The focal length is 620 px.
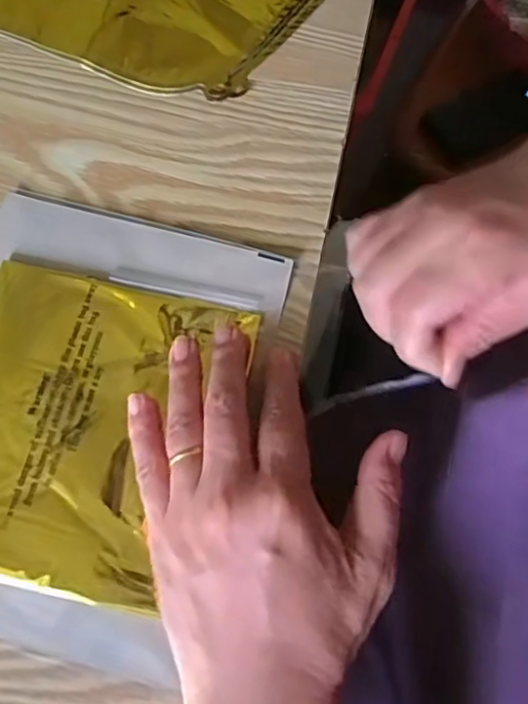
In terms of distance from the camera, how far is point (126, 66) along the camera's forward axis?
1.148 ft

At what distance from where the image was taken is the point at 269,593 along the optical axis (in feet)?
0.850

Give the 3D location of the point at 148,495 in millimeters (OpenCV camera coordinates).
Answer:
(-50, 55, 293)

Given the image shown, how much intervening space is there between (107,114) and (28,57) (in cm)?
6.9

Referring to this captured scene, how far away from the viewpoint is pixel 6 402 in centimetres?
31.0

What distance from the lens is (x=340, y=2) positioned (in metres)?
0.370

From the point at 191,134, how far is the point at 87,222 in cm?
8.1

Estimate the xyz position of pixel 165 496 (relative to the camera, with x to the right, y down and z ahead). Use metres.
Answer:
(-0.042, 0.054, 0.288)

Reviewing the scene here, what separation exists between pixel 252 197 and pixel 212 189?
24 mm

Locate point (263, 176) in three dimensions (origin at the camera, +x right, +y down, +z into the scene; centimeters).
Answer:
(-0.1, -10.6, 34.4)

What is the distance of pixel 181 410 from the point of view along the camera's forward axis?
0.294 metres

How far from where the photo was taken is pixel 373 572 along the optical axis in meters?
0.271

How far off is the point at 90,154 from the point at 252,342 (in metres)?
0.147

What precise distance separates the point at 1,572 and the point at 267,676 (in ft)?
0.409

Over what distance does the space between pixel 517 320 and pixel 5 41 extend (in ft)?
1.113

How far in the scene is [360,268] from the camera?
27.8 cm

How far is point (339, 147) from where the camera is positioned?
349mm

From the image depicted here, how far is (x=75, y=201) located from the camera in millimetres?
335
